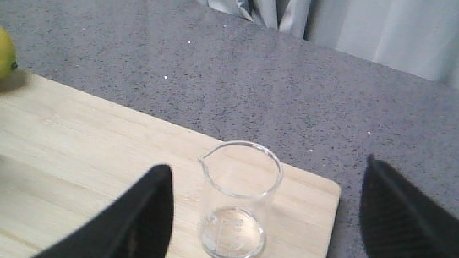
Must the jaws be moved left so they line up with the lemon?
Yes.
